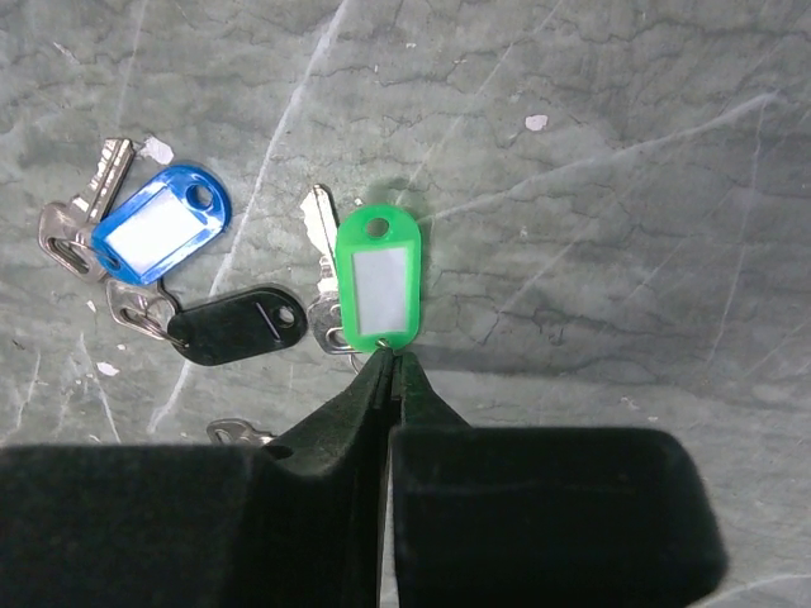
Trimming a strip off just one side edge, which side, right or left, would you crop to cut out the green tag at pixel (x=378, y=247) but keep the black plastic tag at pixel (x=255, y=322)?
right

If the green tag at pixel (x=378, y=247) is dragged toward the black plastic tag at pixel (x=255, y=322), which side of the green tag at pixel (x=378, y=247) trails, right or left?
right

